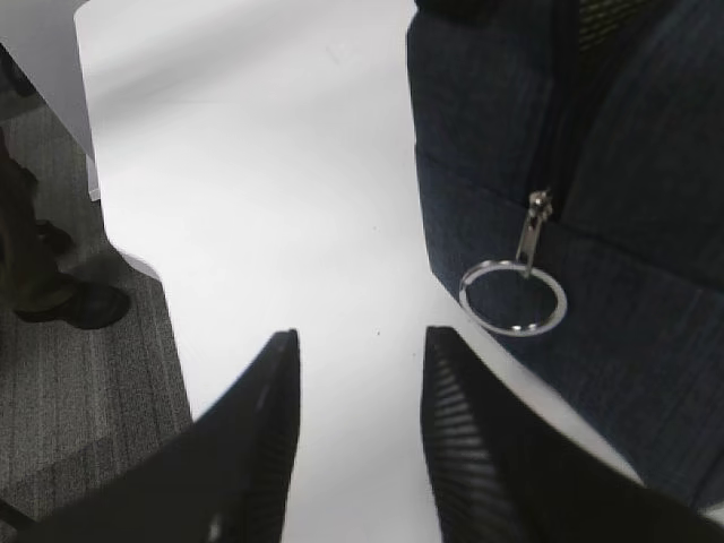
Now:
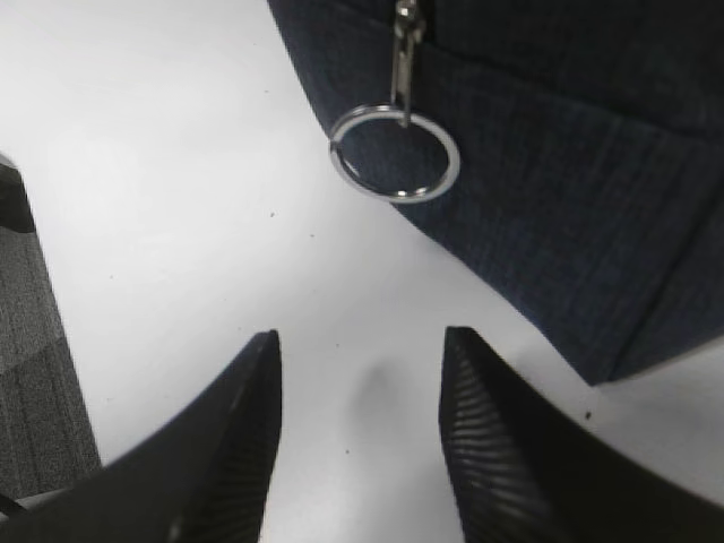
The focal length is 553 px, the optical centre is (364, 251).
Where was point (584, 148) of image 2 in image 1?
[673, 307]
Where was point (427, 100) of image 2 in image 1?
[545, 259]
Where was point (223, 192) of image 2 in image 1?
[339, 312]
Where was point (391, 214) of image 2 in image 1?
[491, 343]
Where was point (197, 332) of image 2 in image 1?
[315, 430]
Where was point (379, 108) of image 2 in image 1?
[504, 261]
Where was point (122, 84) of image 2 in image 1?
[256, 216]
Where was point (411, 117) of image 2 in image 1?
[532, 271]
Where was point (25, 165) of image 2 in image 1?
[171, 276]
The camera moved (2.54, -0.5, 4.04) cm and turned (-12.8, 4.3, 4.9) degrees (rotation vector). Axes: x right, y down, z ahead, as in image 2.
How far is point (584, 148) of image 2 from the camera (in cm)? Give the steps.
In image 1: (673, 307)
Lens distortion: small
Corrected for the turn = (673, 307) rotated by (12.8, -4.3, -4.9) degrees = (621, 159)
Disparity in x = 621 - 584 = 37 px
Pixels from centre = 621 - 364 = 257 px
Depth = (focal length × move right - pixels from centre × move ahead) / disparity = (553 × 2.54 - 257 × 4.04) / 37 = (1404.62 - 1038.28) / 37 = 366.34 / 37 = 9.9 cm
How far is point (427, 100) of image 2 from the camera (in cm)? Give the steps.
In image 1: (545, 259)
Lens distortion: small
Corrected for the turn = (545, 259) rotated by (12.8, -4.3, -4.9) degrees = (499, 121)
Disparity in x = 499 - 427 = 72 px
Pixels from centre = 499 - 364 = 135 px
Depth = (focal length × move right - pixels from centre × move ahead) / disparity = (553 × 2.54 - 135 × 4.04) / 72 = (1404.62 - 545.4) / 72 = 859.22 / 72 = 11.9 cm
